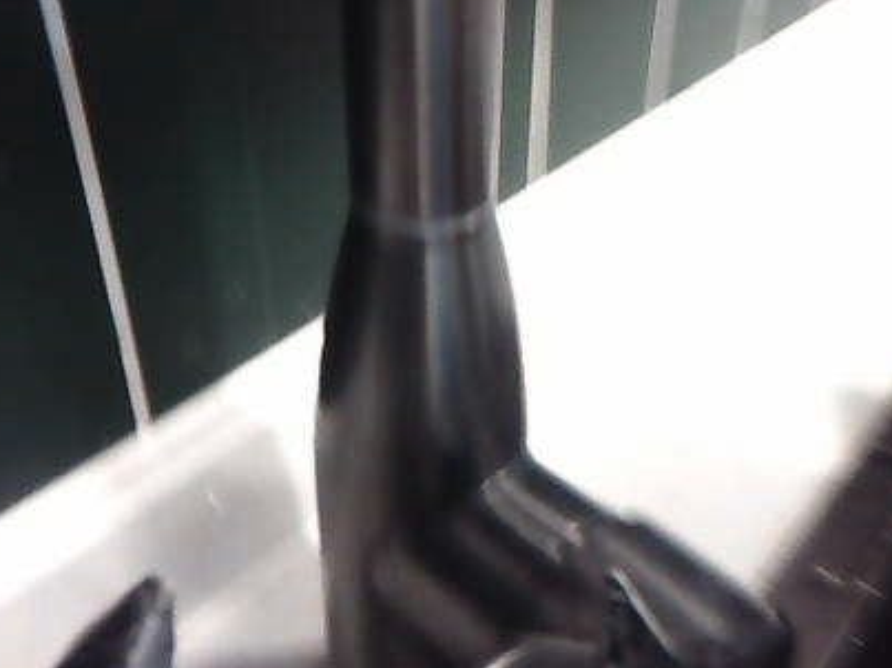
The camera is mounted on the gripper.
> how far left-right is the faucet relative to the hand
right by 13 mm
> In the approach direction, what's the distance between the fingertips and the faucet?
55 mm
